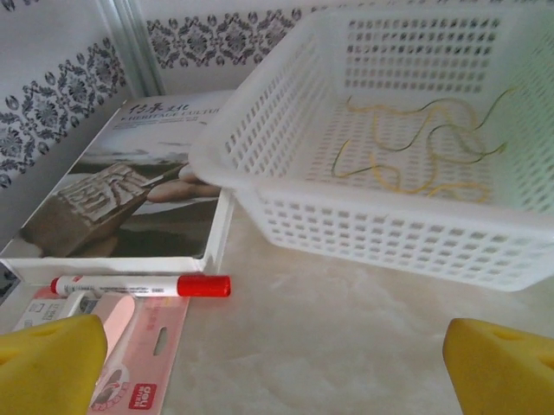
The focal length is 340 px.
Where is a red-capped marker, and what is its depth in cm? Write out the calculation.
Location: (143, 286)
Opposite edges: (50, 285), (230, 285)
Span in pixels = 230 − 50 = 180 px
Real span ≈ 14.4 cm
Distance = focal length × real span / span in pixels = 340 × 14.4 / 180 = 27.2 cm
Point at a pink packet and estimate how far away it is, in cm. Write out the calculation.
Location: (139, 347)
Opposite edges: (113, 350), (171, 365)
Span in pixels = √((171 − 113)² + (365 − 350)²) = 60 px
Real span ≈ 4.1 cm
Distance = focal length × real span / span in pixels = 340 × 4.1 / 60 = 23.2 cm
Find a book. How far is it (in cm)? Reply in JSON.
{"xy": [131, 191], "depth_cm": 30.6}
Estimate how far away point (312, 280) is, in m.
0.264
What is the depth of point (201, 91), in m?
0.553
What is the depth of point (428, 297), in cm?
24.2
